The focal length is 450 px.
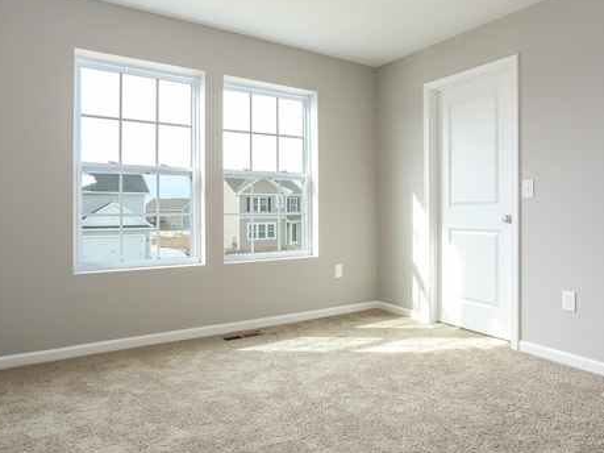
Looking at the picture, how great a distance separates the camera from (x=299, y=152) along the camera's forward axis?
434cm

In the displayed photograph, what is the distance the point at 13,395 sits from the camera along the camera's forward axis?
2557mm

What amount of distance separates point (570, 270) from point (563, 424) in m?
1.17

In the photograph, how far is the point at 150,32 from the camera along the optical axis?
133 inches

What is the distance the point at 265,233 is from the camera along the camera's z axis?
13.6ft

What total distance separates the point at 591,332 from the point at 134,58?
3.67 meters

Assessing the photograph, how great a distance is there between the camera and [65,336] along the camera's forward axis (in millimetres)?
3156

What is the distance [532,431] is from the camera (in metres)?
2.04

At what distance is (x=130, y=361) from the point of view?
3093 mm

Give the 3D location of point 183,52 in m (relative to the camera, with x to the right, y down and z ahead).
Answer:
(-0.93, -1.38, 3.52)

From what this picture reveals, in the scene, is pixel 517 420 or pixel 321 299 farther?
pixel 321 299

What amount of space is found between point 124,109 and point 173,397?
2.14 metres

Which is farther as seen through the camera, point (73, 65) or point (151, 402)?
point (73, 65)

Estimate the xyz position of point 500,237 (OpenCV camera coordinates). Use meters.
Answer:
(1.56, 0.09, 3.46)

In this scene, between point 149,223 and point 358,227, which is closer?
point 149,223

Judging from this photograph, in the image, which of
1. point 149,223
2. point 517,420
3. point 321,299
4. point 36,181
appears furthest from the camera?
point 321,299

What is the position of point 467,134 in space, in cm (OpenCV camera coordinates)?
(140, -77, 369)

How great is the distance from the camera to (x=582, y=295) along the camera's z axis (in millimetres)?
2857

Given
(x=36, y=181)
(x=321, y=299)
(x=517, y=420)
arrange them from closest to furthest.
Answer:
(x=517, y=420) → (x=36, y=181) → (x=321, y=299)

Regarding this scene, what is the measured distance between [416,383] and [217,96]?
2634mm

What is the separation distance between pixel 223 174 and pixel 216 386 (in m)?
1.77

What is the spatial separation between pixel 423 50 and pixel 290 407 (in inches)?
128

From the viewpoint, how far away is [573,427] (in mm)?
2079
